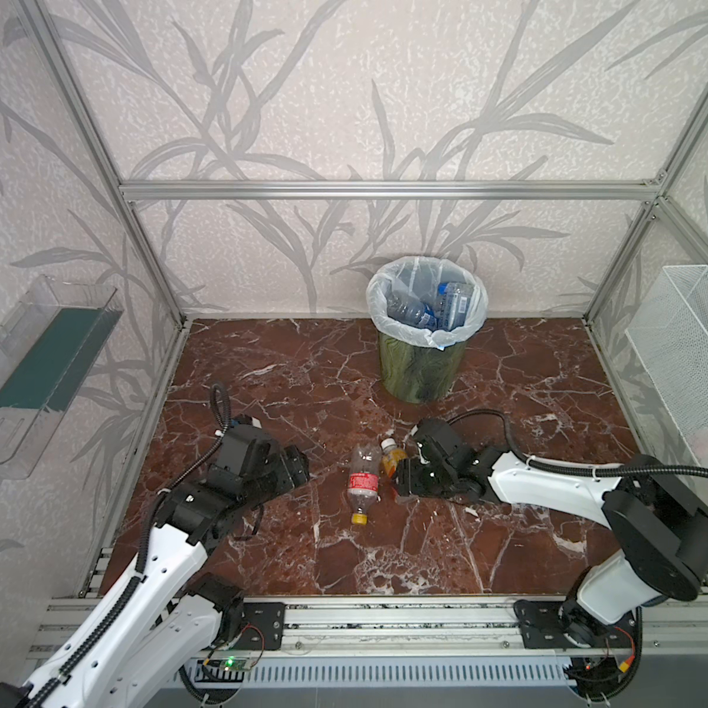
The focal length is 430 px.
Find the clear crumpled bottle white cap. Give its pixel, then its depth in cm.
(402, 305), 97.8 cm
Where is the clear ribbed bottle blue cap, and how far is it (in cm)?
(456, 297), 91.3 cm
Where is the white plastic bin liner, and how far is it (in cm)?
(425, 271), 98.8 cm
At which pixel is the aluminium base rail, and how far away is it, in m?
(271, 641), 0.733 m
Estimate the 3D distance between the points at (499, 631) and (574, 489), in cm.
39.2
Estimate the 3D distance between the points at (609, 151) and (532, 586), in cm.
90.1
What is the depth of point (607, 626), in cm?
62.7
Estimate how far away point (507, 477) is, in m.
0.60
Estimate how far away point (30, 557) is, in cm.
73.8
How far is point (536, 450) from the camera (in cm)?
97.4
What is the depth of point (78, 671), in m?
0.41
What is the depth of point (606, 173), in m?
0.97
